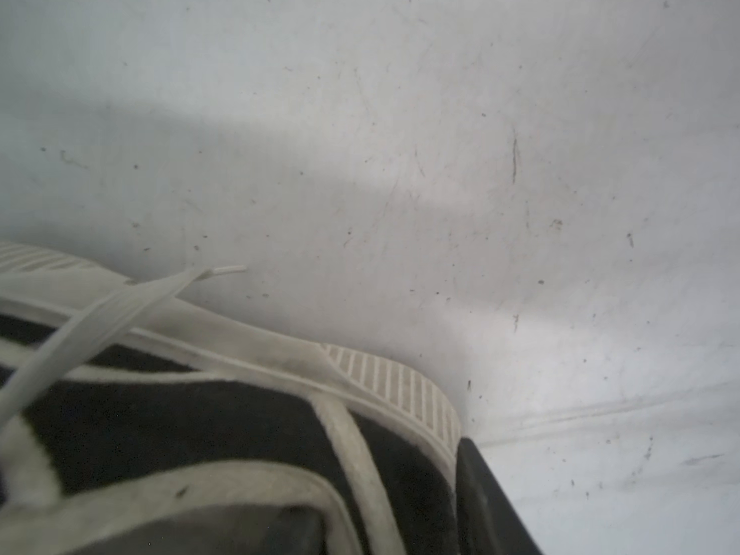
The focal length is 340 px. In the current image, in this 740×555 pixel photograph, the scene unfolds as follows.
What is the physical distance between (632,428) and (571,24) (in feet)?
0.48

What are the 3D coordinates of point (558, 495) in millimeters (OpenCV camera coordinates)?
(83, 89, 143)

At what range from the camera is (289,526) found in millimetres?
69

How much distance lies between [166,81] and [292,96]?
4.5cm

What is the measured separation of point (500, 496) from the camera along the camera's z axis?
72 millimetres

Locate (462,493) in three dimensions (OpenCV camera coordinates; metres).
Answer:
(0.023, 0.050, 0.083)

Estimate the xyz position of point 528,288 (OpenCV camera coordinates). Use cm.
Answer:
(6.2, 0.4, 12.5)

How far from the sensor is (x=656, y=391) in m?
0.13

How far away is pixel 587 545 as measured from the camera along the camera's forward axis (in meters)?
0.15

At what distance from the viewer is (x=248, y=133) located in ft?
0.41

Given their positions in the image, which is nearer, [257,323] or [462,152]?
[462,152]

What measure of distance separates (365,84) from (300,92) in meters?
0.02

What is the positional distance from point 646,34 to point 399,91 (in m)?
0.08

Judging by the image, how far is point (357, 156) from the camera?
0.12 meters

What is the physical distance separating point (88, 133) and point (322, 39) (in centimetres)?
9.2

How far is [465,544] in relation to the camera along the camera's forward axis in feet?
0.27

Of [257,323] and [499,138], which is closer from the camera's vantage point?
[499,138]

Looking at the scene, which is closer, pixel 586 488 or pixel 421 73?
pixel 421 73

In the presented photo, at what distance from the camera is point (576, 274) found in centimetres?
12.2

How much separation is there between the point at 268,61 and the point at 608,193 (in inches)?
5.05

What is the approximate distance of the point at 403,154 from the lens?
119 mm
